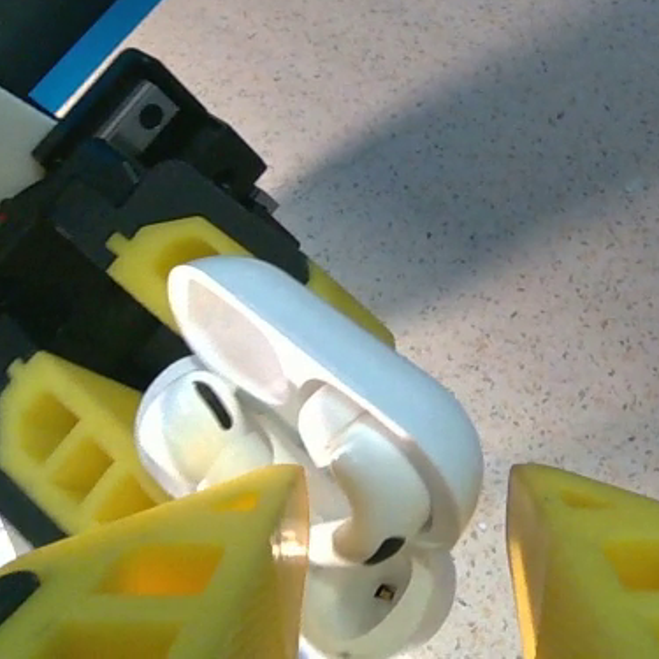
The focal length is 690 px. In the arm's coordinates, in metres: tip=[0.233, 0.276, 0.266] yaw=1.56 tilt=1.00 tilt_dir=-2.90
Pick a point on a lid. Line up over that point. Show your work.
Lid: at (359, 366)
Where the gripper would land: (406, 499)
Gap right in the picture ≈ -0.002 m
Gap up in the picture ≈ 0.016 m
Picture right, in the arm's axes = (cos(yaw), sin(yaw)) = (cos(1.56), sin(1.56)) = (0.011, 1.000)
Picture up, in the arm's axes = (-sin(yaw), cos(yaw)) = (-1.000, 0.011)
Move = gap right × picture right + gap up × picture up = -0.002 × (0.011, 1.000) + 0.016 × (-1.000, 0.011) = (-0.016, -0.002) m
New position = tip + move = (0.233, 0.276) + (-0.016, -0.002) = (0.217, 0.274) m
Length of the move = √((-0.016)² + (-0.002)²) = 0.016 m
Lined up already (within 0.02 m)? 0.016 < 0.02, so yes
